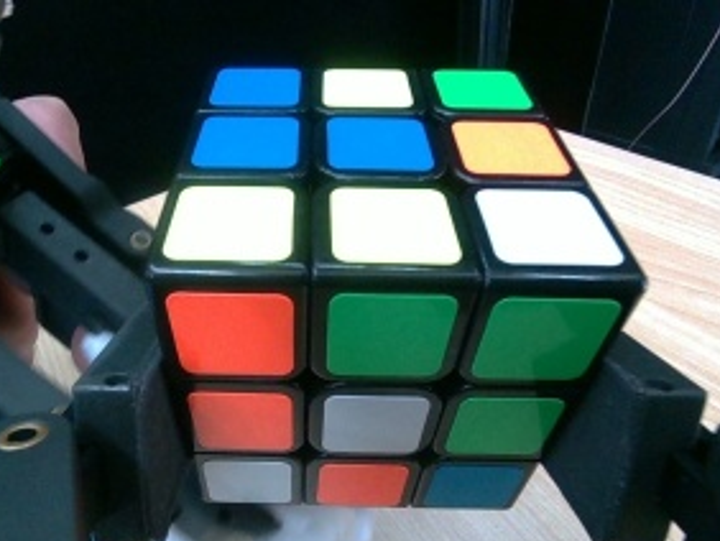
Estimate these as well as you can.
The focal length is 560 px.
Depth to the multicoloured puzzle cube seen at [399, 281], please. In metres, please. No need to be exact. Approximately 0.06 m
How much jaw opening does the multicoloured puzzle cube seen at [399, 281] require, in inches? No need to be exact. Approximately 2 in
